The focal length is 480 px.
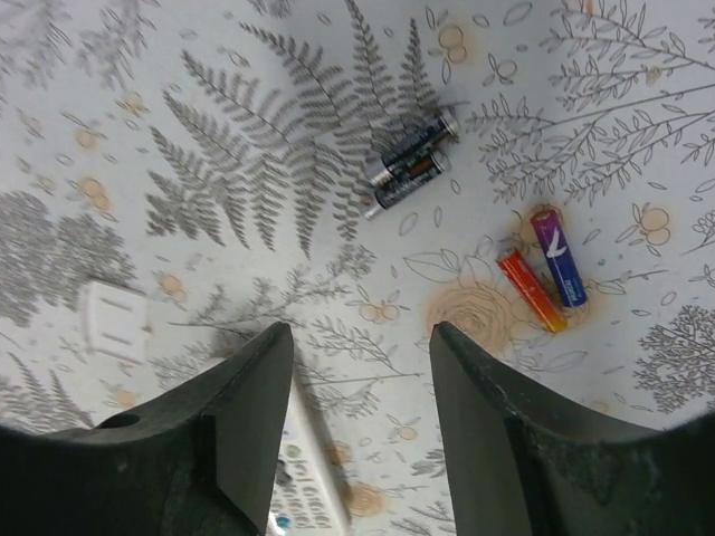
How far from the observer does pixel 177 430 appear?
0.223ft

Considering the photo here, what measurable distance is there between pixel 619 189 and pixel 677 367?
92mm

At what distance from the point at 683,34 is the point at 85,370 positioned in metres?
0.338

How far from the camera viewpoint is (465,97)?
18.9 centimetres

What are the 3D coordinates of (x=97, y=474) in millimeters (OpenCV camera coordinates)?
(-25, 20, 46)

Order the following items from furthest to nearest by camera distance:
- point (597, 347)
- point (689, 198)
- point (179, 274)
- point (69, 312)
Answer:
1. point (69, 312)
2. point (179, 274)
3. point (597, 347)
4. point (689, 198)

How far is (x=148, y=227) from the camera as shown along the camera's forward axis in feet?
0.793

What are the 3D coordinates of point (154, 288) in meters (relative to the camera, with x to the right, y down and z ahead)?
(-0.107, 0.011, 0.256)

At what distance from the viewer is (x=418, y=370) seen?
0.807 feet

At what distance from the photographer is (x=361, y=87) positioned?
195mm

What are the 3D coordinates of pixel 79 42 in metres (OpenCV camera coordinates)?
(-0.120, -0.098, 0.210)

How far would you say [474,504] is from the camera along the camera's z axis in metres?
0.091

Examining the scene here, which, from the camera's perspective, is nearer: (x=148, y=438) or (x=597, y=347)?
(x=148, y=438)

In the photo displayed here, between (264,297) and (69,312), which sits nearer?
(264,297)

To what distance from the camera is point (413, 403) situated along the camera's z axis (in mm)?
255

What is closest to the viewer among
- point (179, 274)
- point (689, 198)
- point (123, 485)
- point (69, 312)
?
point (123, 485)

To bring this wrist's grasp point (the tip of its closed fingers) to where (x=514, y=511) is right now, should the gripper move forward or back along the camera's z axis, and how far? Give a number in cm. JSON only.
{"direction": "back", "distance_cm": 8.4}

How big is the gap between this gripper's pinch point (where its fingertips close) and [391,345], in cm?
9.7

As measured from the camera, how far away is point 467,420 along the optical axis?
0.095 m

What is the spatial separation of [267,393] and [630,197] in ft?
0.538

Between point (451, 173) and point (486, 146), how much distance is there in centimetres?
1.7

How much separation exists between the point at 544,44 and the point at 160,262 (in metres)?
0.201

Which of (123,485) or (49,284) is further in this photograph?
(49,284)

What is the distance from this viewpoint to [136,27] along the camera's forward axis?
0.202m

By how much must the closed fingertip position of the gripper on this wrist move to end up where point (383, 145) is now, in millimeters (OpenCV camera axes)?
(10, -71, 54)

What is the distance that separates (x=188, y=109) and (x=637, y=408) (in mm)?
252

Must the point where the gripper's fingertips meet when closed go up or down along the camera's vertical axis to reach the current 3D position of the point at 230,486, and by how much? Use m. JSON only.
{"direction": "down", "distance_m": 0.017}
